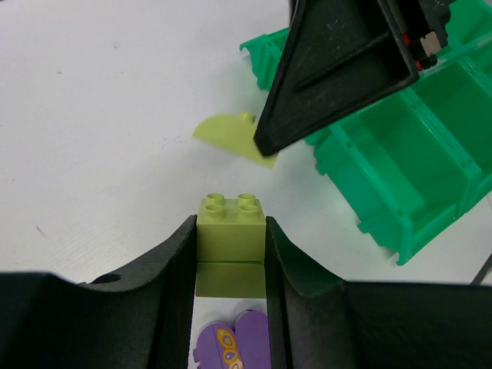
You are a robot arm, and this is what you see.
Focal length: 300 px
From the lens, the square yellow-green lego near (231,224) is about 13 centimeters away.
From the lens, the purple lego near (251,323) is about 29 centimeters away.
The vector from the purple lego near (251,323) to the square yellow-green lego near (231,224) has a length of 20 centimeters.
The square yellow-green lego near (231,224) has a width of 3 centimeters.
